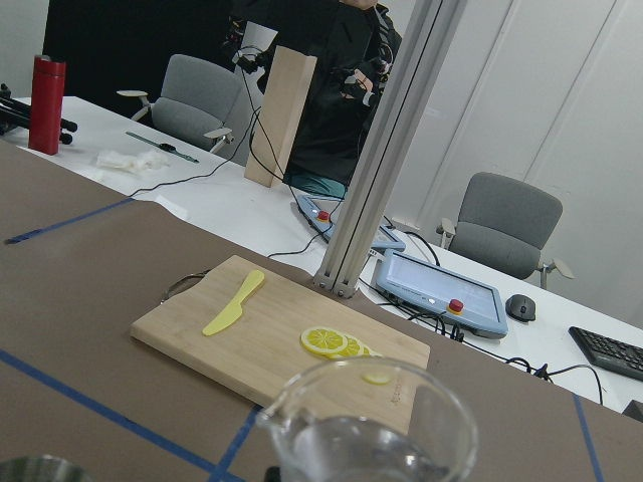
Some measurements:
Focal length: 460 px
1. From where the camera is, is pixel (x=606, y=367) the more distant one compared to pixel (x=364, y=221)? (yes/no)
yes
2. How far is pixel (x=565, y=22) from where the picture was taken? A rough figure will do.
It's about 2158 millimetres away.
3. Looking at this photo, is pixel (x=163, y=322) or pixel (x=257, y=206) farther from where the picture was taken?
Looks like pixel (x=257, y=206).
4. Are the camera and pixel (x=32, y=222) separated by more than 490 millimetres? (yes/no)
yes
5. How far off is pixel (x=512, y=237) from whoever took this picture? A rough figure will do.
2160 millimetres.
